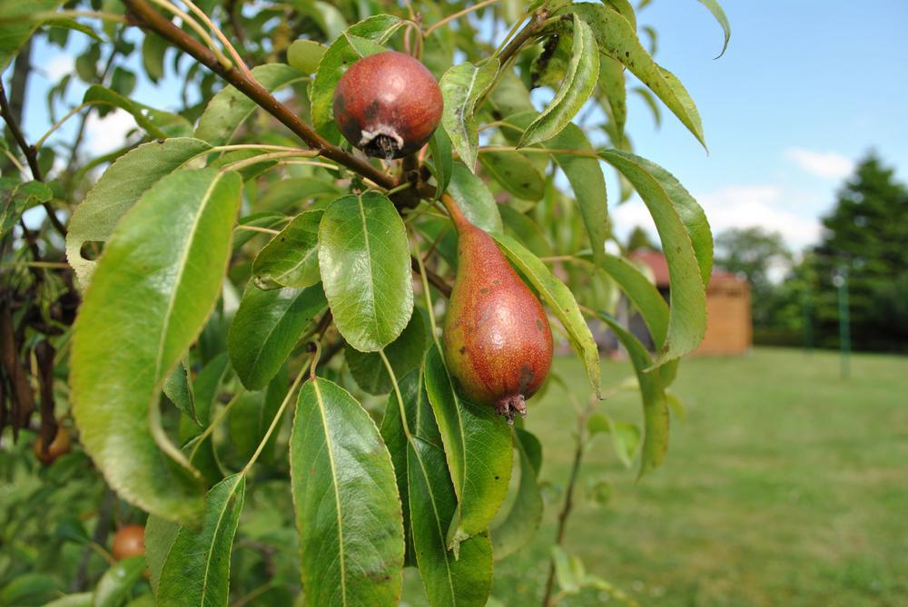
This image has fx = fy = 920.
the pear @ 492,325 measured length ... 79 millimetres
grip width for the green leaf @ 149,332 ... 38 millimetres
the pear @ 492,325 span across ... 35 millimetres
